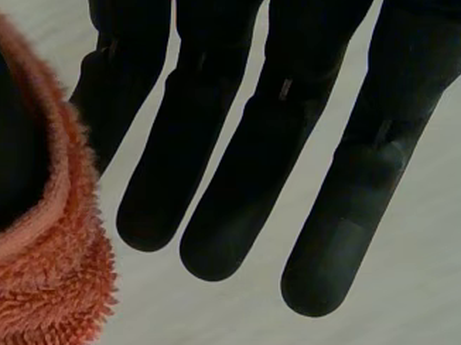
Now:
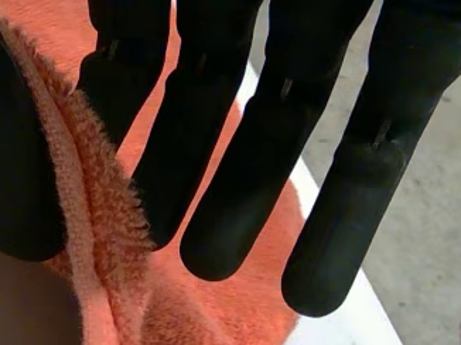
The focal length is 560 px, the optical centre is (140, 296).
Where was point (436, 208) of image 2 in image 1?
out of view
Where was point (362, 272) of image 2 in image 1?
out of view
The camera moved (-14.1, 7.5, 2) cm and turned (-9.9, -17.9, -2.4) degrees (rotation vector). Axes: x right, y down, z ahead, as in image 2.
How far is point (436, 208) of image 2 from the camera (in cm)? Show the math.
Same point in image 1: out of view, so can't triangulate
Estimated depth: about 54.7 cm
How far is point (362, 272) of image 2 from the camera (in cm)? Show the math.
Same point in image 1: out of view, so can't triangulate
Estimated depth: about 58.1 cm
